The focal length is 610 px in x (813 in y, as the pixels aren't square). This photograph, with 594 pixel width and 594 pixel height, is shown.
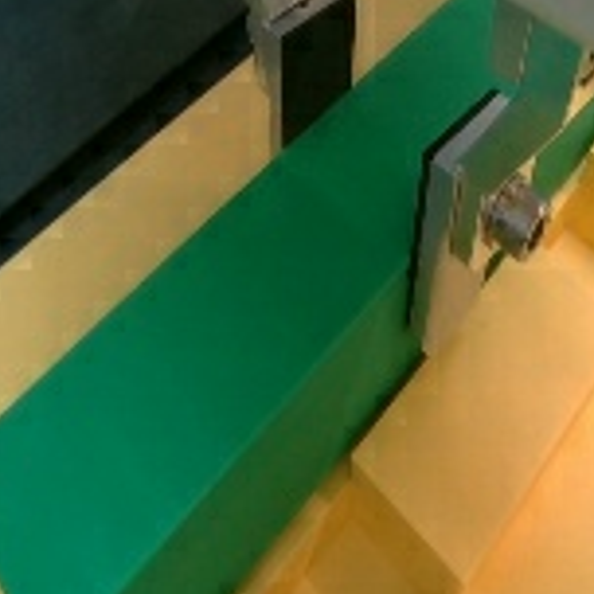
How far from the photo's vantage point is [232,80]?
20.2 cm

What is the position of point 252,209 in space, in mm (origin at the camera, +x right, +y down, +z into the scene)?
(-9, -14, 131)

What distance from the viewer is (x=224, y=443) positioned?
0.105 meters

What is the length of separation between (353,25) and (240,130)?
2.26 inches

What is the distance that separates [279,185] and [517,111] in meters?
0.051

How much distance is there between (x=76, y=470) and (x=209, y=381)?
0.025 meters

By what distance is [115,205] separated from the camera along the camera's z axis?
0.180 meters

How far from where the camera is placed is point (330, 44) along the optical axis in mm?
140

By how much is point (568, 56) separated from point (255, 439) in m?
0.069

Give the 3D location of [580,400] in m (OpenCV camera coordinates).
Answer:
(0.067, 0.018, 0.140)

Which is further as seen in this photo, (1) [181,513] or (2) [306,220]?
(2) [306,220]

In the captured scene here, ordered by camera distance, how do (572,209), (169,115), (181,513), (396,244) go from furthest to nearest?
1. (169,115)
2. (572,209)
3. (396,244)
4. (181,513)

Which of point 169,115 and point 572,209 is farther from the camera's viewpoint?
point 169,115

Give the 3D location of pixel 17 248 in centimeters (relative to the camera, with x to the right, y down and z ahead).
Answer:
(-11.0, -1.4, 25.0)

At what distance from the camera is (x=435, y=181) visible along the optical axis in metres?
0.107

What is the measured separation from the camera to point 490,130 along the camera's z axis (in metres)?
0.106

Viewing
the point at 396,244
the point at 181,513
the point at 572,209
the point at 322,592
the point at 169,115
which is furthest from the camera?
the point at 169,115

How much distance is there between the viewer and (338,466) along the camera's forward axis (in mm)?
146

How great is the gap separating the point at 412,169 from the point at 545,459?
5.8 centimetres

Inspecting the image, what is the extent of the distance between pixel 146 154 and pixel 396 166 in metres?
0.085

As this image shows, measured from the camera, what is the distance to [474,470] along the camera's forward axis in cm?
13.4

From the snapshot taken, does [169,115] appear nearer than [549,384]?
No

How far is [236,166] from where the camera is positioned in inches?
7.26
